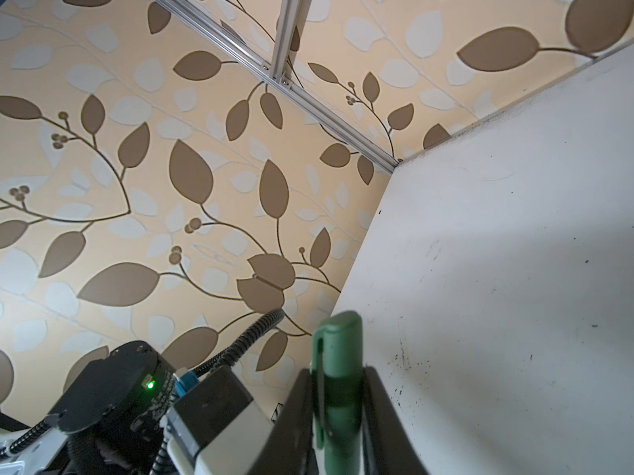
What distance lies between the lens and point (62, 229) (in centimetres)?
62.9

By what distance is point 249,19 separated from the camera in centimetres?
63.0

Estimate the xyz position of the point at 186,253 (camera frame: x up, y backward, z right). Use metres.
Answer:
(-0.036, -0.692, -0.321)

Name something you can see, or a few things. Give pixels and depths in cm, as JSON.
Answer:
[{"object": "green cap", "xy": [340, 350], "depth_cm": 7.9}]

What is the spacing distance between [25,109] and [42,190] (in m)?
0.164

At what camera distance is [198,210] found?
0.702 metres

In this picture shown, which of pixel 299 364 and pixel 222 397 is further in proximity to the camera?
pixel 299 364

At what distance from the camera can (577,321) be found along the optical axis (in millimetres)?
221

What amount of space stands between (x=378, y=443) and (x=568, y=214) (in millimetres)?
338

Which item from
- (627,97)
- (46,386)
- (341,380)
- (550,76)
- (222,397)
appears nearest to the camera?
(341,380)

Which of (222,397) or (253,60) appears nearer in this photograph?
(222,397)

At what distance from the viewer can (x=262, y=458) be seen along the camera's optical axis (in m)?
0.063

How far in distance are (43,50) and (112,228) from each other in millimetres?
387

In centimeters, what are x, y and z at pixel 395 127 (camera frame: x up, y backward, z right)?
(27.4, -68.5, 21.0)

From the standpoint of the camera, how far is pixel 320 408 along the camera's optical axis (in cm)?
8.7

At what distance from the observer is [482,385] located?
27.3 cm

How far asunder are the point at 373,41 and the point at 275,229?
18.68 inches

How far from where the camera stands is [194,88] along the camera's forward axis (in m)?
0.708
